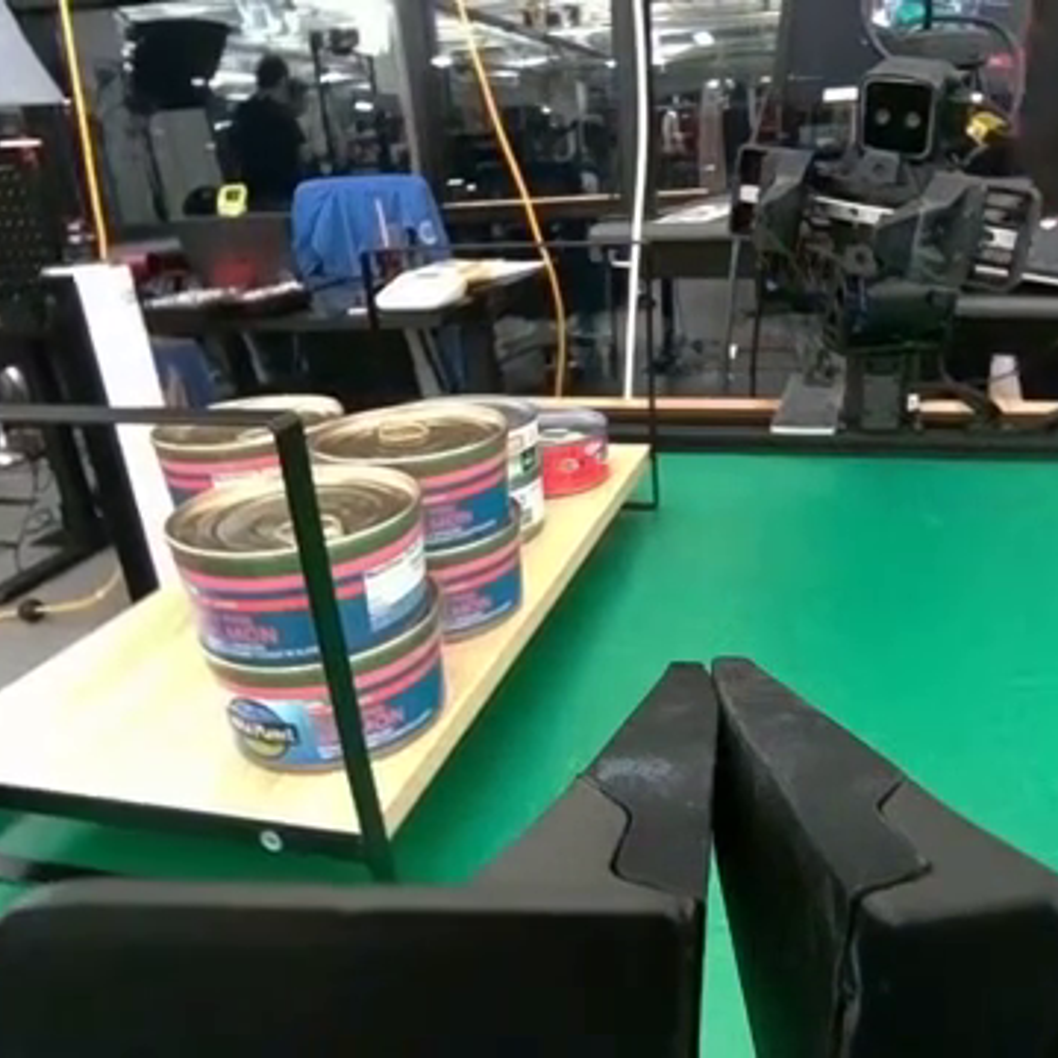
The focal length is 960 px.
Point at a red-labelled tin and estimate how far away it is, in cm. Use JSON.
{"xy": [571, 427], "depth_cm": 57.0}
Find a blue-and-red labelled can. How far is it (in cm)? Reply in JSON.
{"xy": [233, 527], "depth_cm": 31.5}
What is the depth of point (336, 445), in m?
0.403
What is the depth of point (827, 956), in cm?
6.4
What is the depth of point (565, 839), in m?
0.065
